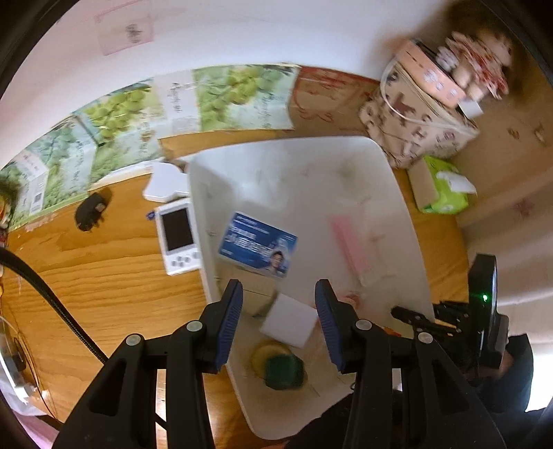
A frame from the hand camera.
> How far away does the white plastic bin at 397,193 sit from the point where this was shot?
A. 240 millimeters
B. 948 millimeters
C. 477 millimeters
A. 240 millimeters
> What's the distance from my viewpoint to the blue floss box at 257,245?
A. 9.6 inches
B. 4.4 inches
A. 9.6 inches
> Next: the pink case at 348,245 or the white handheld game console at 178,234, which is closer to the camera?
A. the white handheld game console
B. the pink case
A. the white handheld game console
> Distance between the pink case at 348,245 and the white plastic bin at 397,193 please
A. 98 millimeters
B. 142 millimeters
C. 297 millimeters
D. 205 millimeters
A. 98 millimeters
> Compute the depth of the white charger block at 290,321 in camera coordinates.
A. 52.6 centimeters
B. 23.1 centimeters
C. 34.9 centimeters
B. 23.1 centimeters
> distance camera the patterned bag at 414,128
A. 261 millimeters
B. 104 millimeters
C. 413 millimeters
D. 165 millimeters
A. 261 millimeters
